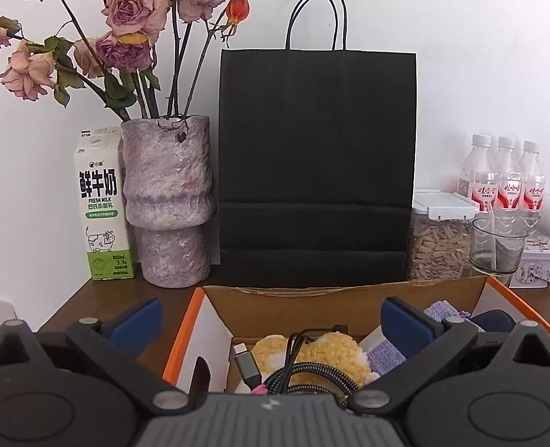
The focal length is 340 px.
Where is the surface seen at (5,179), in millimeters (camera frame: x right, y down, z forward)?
(-561, -88, 549)

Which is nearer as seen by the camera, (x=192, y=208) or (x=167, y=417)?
(x=167, y=417)

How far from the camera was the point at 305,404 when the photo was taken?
2.29 inches

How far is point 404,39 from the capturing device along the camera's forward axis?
1.524ft

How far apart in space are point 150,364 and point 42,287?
1.595 ft

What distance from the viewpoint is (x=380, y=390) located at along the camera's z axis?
0.06 metres

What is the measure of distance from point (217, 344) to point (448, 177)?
45.6cm

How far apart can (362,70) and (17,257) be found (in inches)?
29.90

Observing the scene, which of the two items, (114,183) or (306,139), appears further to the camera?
(114,183)

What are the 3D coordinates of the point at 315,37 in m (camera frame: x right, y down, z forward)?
(0.063, -0.283, 0.469)

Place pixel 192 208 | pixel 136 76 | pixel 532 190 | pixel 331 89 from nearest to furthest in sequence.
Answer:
pixel 136 76 → pixel 331 89 → pixel 192 208 → pixel 532 190

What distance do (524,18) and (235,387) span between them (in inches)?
29.49

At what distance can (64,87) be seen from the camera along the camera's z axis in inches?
13.57

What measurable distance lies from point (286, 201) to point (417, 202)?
189 mm

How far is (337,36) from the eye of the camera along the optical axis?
0.47m

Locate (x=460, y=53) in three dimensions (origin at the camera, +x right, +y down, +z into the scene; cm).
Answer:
(31.3, -28.3, 46.5)

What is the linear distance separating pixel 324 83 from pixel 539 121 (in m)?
0.45

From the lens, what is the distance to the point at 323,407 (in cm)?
5.7

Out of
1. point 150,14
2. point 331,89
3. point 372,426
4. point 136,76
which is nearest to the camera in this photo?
point 372,426

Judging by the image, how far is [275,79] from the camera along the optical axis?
15.78 inches

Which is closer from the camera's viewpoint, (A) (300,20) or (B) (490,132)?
(A) (300,20)

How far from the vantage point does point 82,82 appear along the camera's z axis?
36.2cm

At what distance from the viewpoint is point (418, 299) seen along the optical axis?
13.59 inches
